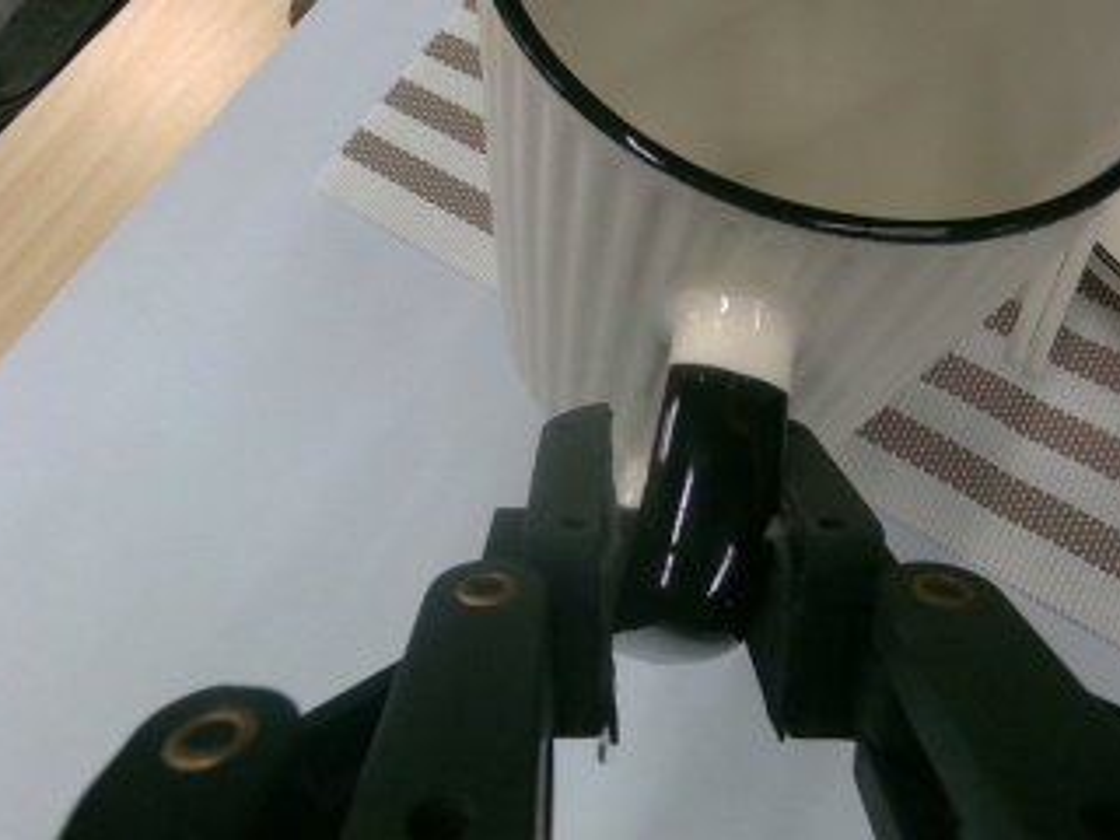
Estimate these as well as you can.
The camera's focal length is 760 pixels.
The glossy black handle measures 1.3 cm across.
